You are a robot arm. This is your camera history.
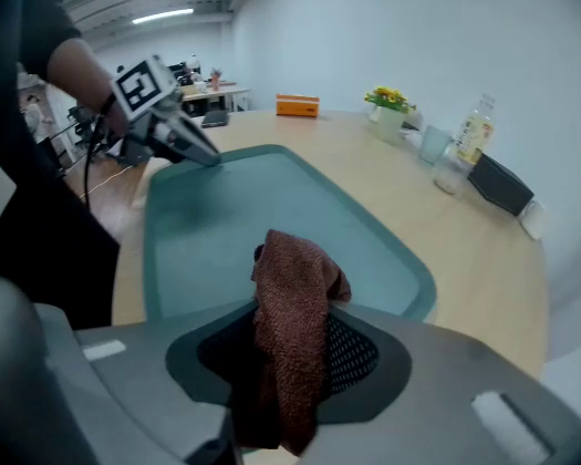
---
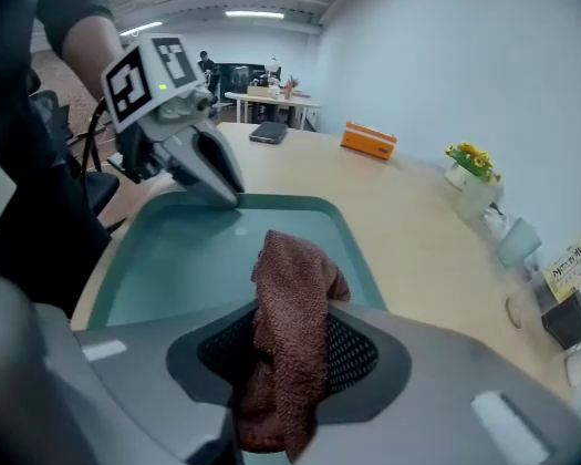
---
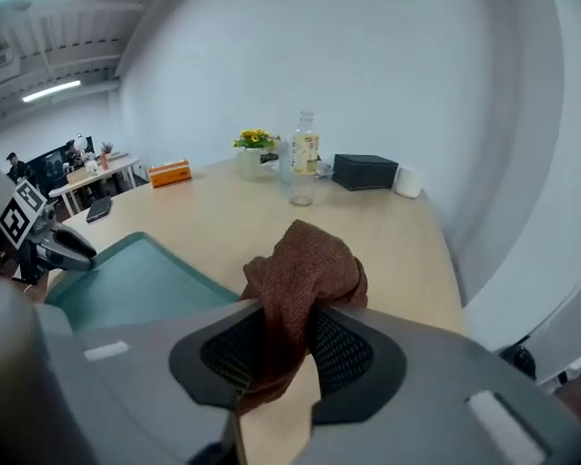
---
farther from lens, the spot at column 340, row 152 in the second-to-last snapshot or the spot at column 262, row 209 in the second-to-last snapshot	The spot at column 340, row 152 in the second-to-last snapshot
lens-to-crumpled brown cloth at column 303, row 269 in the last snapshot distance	9 cm
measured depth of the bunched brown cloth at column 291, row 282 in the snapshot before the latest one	9 cm
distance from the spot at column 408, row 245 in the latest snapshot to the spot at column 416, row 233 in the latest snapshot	6 cm
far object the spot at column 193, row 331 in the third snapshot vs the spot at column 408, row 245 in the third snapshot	The spot at column 408, row 245 in the third snapshot
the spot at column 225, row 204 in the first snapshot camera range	20 cm
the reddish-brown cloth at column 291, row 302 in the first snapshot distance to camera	8 cm
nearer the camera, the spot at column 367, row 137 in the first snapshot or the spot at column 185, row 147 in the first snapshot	The spot at column 185, row 147 in the first snapshot
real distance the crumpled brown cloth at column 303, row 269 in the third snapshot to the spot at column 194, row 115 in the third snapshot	158 cm
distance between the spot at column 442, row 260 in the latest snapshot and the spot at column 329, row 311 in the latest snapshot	31 cm
